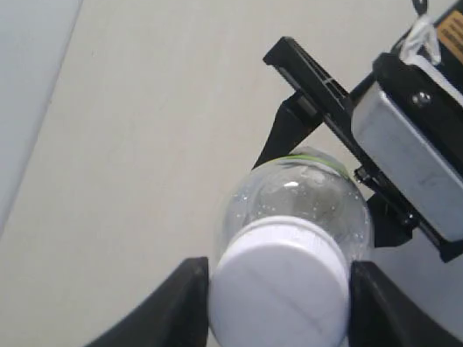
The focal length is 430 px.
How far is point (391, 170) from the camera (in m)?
0.166
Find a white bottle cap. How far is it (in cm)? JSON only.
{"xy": [284, 258], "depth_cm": 10.3}
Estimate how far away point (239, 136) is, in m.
0.376
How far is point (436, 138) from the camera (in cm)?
15.5
